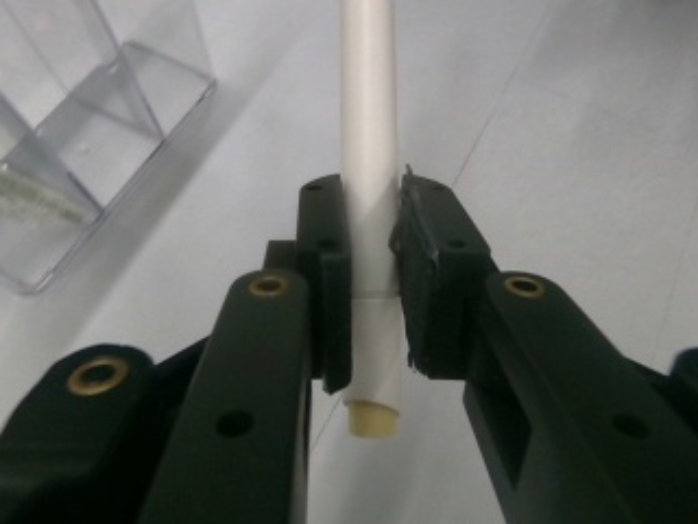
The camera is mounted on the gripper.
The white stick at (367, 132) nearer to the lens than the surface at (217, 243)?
yes
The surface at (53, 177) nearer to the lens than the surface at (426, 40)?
yes
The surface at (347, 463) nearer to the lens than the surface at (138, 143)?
yes
